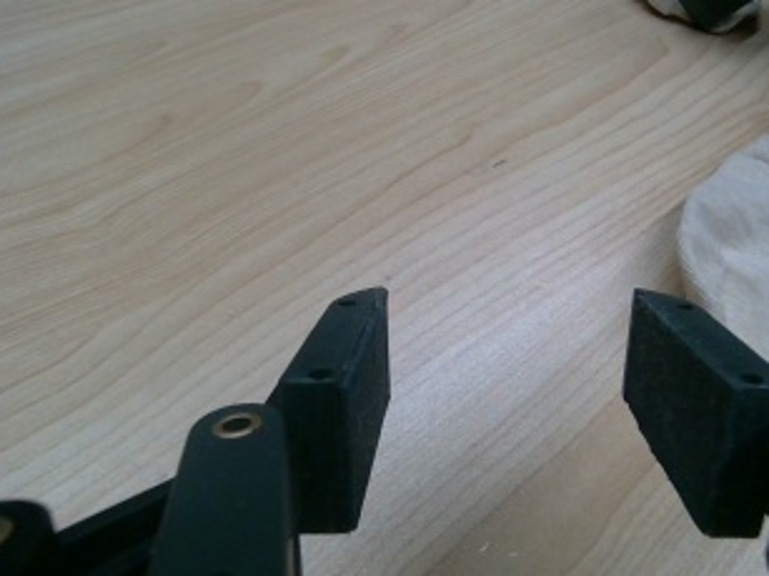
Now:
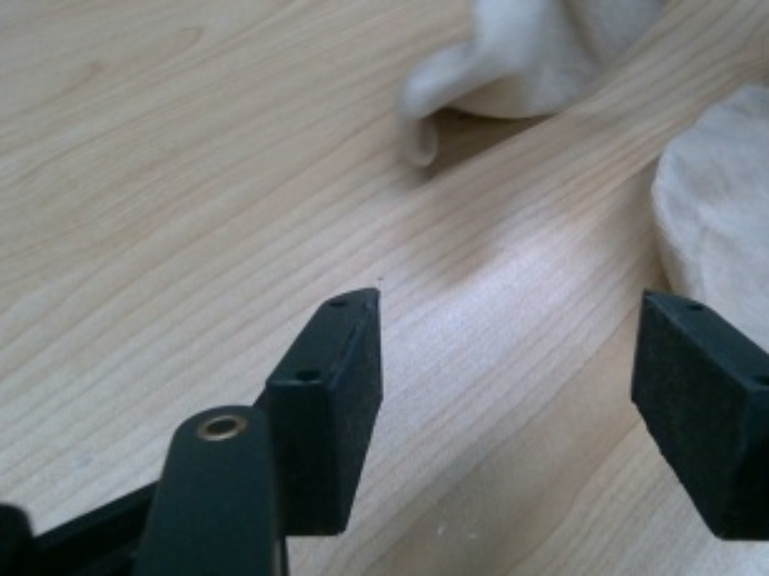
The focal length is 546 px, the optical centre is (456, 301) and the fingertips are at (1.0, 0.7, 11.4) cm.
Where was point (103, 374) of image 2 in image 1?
[177, 398]
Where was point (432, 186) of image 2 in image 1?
[471, 229]
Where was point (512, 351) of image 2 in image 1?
[547, 383]
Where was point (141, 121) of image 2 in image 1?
[207, 168]
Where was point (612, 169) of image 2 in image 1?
[639, 213]
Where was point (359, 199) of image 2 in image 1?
[404, 240]
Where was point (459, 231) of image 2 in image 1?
[497, 271]
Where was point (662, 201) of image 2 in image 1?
[687, 244]
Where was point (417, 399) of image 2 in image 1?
[460, 426]
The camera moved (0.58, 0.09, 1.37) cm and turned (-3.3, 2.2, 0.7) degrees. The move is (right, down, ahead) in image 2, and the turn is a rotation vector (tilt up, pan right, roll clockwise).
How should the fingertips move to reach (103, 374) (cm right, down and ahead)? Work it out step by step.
Same point in image 1: (177, 398)
Lens distortion: small
With the camera's turn undone = (177, 398) rotated by (3.3, -2.2, -0.7) degrees = (154, 371)
Parallax in x = 154 - 103 = 51 px
Pixels from centre = 154 - 456 = -302 px
Depth = (focal length * move right - pixels from centre * move ahead) / parallax = (546 * 0.58 - (-302) * 1.37) / 51 = (316.68 - (-413.74)) / 51 = 730.42 / 51 = 14.3 cm
Right of the camera = (x - centre x) * depth / focal length = (103 - 456) * 14.3 / 546 = -9.2 cm
Down from the camera = (y - centre y) * depth / focal length = (374 - 301) * 14.3 / 546 = 1.9 cm
Offset = (right, down, depth) - fingertips = (-9.2, 1.9, 14.3) - (1.0, 0.7, 11.4) = (-10.2, 1.2, 2.9) cm
Would the fingertips close on that exact spot? no
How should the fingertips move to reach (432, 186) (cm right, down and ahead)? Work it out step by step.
Same point in image 1: (471, 229)
Lens distortion: small
With the camera's turn undone = (471, 229) rotated by (3.3, -2.2, -0.7) degrees = (449, 197)
Parallax in x = 449 - 432 = 17 px
Pixels from centre = 449 - 456 = -7 px
Depth = (focal length * move right - pixels from centre * move ahead) / parallax = (546 * 0.58 - (-7) * 1.37) / 17 = (316.68 - (-9.59)) / 17 = 326.27 / 17 = 19.2 cm
Right of the camera = (x - centre x) * depth / focal length = (432 - 456) * 19.2 / 546 = -0.8 cm
Down from the camera = (y - centre y) * depth / focal length = (186 - 301) * 19.2 / 546 = -4.0 cm
Offset = (right, down, depth) - fingertips = (-0.8, -4.0, 19.2) - (1.0, 0.7, 11.4) = (-1.8, -4.7, 7.8) cm
Would the fingertips close on that exact spot? no
